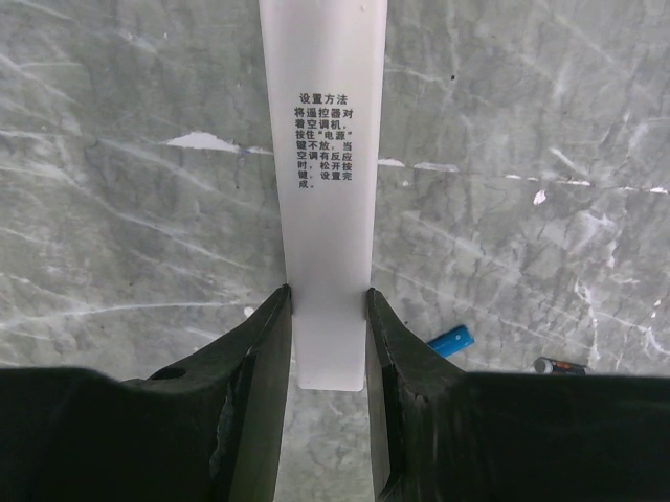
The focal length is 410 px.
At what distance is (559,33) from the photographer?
137 mm

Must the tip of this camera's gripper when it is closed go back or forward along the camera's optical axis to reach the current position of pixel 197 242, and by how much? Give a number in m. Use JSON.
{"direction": "forward", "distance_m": 0.022}

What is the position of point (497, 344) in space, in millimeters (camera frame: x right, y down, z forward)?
(90, 56, 239)

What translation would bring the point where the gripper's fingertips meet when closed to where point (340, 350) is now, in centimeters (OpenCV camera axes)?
(0.5, 2.3, 1.6)

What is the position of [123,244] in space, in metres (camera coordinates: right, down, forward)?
(-0.090, -0.002, 0.168)

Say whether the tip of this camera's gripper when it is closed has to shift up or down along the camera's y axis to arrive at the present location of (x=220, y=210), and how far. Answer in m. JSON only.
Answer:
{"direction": "up", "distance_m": 0.034}

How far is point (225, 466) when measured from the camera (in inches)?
2.58

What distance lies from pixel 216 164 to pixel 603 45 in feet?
0.47

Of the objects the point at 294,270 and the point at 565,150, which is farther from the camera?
the point at 565,150

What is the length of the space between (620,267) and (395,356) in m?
0.18

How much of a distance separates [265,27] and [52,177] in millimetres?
105

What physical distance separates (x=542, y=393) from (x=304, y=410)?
0.805 feet

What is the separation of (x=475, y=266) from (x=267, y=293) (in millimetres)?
100

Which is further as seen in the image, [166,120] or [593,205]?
[593,205]

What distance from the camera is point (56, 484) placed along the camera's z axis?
3.2 centimetres

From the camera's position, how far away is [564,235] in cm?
19.3

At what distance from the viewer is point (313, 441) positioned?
283 mm

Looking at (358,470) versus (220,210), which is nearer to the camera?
(220,210)

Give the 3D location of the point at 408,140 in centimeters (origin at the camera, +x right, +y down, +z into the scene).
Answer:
(2.5, -4.1, 15.5)

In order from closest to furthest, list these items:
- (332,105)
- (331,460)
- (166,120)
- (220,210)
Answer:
1. (332,105)
2. (166,120)
3. (220,210)
4. (331,460)

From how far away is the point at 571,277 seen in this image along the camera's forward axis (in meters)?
0.21

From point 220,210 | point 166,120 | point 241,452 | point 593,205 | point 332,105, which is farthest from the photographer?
point 593,205

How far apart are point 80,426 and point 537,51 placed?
0.528 ft

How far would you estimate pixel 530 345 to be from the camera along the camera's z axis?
0.24 m

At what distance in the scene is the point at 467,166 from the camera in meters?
0.16

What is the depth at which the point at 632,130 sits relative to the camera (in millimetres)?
163

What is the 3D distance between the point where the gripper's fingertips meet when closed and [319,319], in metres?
0.01
